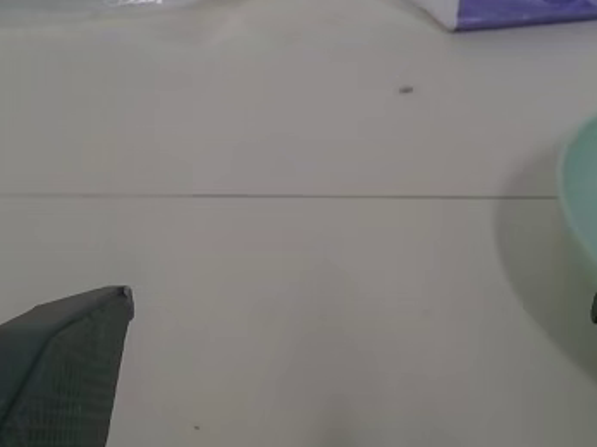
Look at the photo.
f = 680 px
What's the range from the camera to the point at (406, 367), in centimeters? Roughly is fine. roughly 19 cm
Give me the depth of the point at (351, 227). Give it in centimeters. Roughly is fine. roughly 24 cm
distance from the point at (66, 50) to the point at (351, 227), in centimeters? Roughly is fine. roughly 23 cm
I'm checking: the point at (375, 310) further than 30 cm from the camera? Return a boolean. false
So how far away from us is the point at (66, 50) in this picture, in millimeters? roughly 385 mm
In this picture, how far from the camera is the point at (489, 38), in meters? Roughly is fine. roughly 0.40 m
